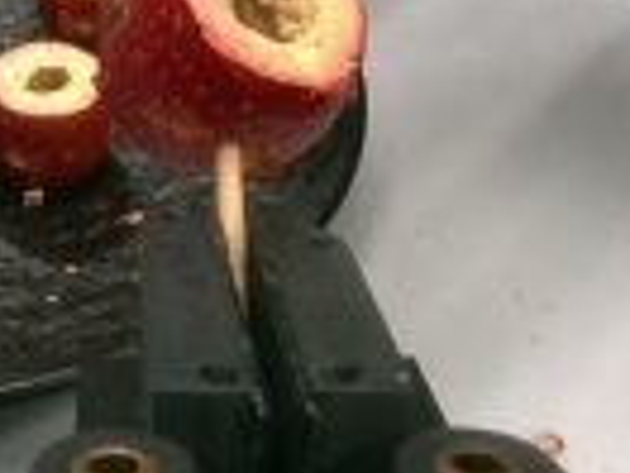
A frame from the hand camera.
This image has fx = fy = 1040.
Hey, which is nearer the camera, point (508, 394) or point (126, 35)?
Point (126, 35), it seems.
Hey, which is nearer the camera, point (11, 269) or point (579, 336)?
Point (11, 269), it seems.
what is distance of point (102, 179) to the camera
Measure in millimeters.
About 214 mm.
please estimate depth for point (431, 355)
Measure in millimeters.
Somewhere near 214 mm.
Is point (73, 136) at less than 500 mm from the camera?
yes
